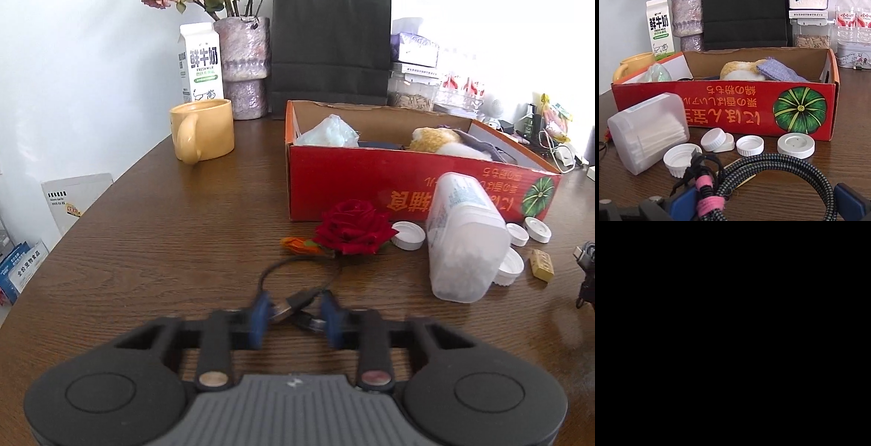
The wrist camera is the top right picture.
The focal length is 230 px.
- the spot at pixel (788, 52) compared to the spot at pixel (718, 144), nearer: The spot at pixel (718, 144)
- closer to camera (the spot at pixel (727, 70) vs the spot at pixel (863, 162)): The spot at pixel (863, 162)
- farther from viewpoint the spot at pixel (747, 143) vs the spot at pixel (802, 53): The spot at pixel (802, 53)
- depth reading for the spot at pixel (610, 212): 74 millimeters
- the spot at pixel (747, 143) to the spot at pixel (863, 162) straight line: 127 millimeters
